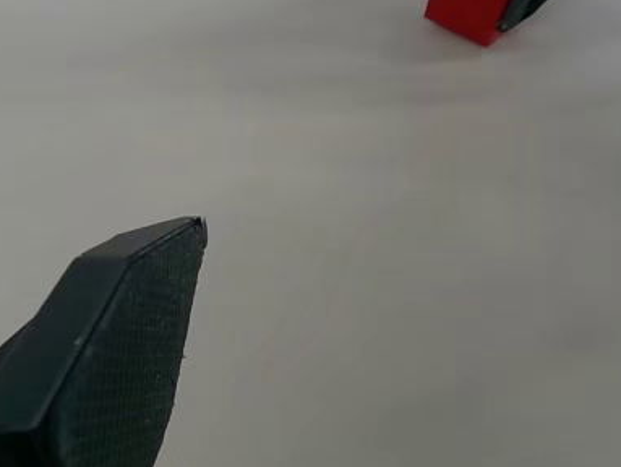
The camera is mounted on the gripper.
Q: Tell me which of the point at 130,265 and the point at 376,44 is more distant from the lens. Tell me briefly.
A: The point at 376,44.
Q: Am I right that the point at 505,81 is closer to the camera than the point at 83,274, or not? Reply YES or NO.
A: NO
Q: is the point at 454,34 behind the point at 149,451 depth-wise
Reply YES or NO.
A: YES
Q: What's the as-the-crow-flies distance from the point at 454,34 to the point at 83,274 in millimeters? Tell me briefly.
A: approx 226 mm
Q: Kindly provide the distance between the point at 149,451 and the point at 83,402. Measure in millimeters. Tell me briefly.
A: Around 18 mm.
Q: How far is the point at 83,402 from where the picture was taken in millimeters? Tell me briefly.
A: 65 mm or so.
